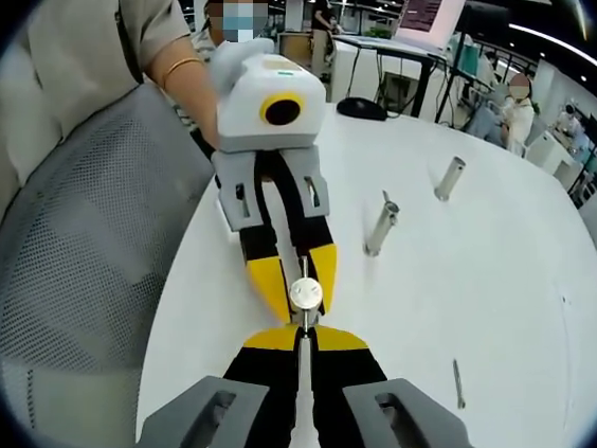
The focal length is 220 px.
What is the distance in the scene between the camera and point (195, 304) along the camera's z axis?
0.177 metres

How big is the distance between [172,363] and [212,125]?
21.3cm

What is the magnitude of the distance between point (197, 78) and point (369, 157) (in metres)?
0.268

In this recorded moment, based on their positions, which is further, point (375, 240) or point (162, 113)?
point (162, 113)

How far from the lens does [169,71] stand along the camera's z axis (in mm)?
211

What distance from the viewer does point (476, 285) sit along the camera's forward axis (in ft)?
0.615

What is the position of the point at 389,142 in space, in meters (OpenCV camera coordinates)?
(0.163, -0.148, 0.363)

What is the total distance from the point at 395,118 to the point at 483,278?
0.396m

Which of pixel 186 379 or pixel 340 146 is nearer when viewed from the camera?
pixel 186 379

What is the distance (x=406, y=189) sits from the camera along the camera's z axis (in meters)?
0.282

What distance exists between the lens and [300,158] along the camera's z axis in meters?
0.172

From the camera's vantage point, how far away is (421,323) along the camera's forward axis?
16.7cm

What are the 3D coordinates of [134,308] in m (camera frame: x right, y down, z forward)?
(-0.193, 0.098, 0.198)

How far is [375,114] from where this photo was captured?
0.412m

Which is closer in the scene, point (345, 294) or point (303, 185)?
point (303, 185)

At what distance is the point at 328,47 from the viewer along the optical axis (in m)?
2.759

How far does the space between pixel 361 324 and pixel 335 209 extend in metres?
0.131

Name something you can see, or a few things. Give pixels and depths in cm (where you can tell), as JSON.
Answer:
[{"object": "thin cotter pin", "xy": [305, 319], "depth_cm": 12.0}, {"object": "grey mesh chair", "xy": [65, 269]}]
